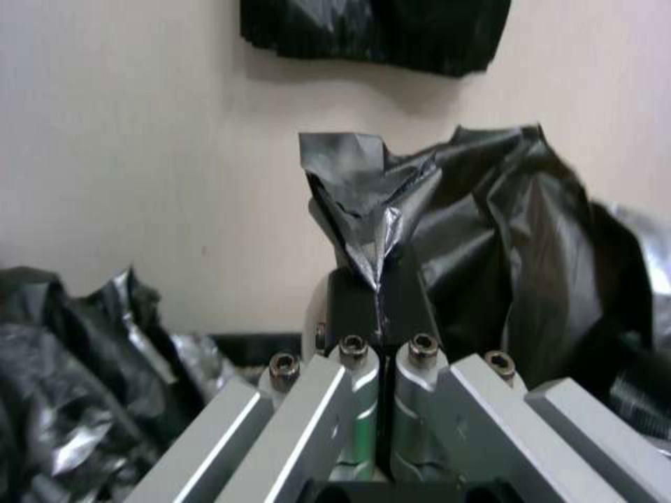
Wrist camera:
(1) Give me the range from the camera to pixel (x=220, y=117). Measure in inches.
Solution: 17.7in
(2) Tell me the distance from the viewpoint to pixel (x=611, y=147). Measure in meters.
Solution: 0.567m
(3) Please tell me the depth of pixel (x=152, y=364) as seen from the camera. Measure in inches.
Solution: 15.4in
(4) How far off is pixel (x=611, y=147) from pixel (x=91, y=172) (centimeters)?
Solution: 79.1cm
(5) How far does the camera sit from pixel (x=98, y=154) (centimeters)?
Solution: 43.8cm
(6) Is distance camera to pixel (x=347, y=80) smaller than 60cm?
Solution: yes
